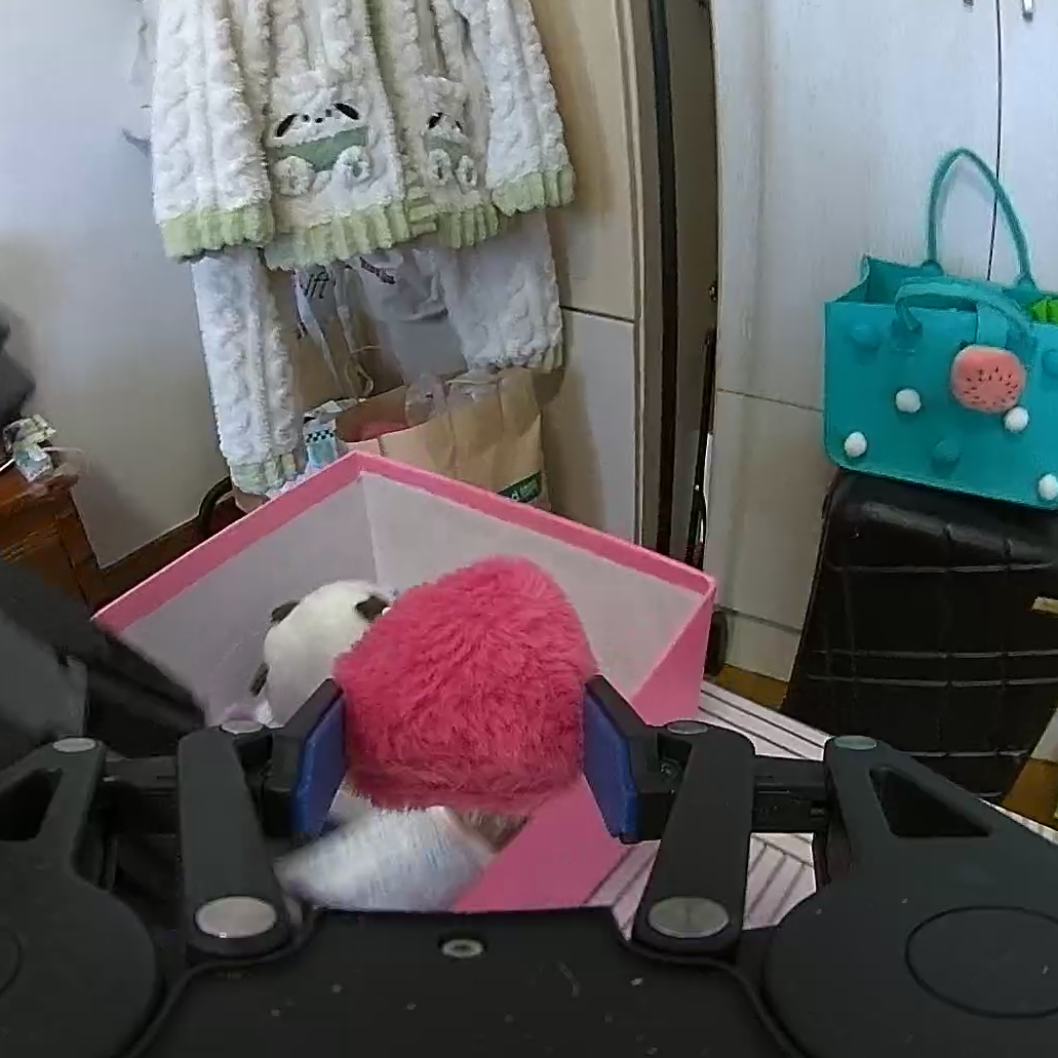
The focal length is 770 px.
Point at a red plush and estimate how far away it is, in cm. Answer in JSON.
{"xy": [462, 686], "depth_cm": 13.7}
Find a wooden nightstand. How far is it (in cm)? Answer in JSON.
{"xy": [23, 519], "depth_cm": 96.4}
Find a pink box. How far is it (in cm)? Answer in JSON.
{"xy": [377, 519], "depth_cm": 41.1}
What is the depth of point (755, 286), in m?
0.893
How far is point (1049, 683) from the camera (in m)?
0.662
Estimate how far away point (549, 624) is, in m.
0.148
